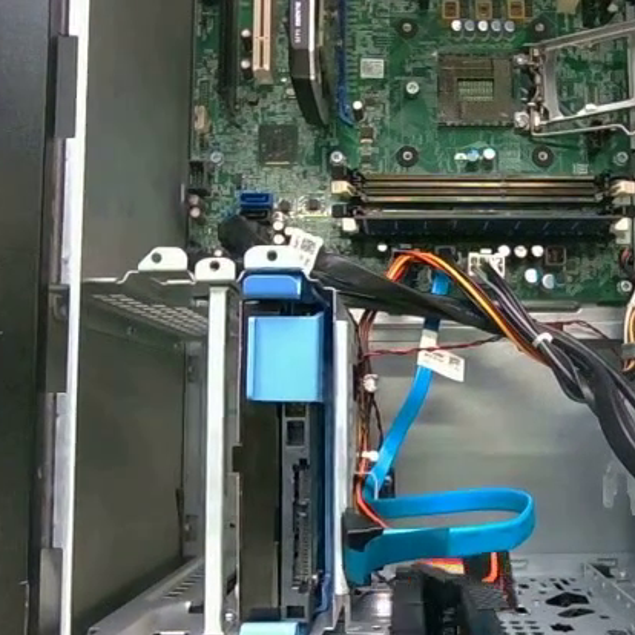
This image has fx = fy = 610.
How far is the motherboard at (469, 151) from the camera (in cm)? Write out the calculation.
Physical size ≈ 24.3 cm
Opposite edges: (190, 151), (631, 151)
Size in the image = 631 - 190 = 441 px
Distance from the camera = focal length × physical size / size in the image = 610 × 24.3 / 441 = 33.6 cm
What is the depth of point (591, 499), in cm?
34.2
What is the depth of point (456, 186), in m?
0.327
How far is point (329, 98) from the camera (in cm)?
30.4
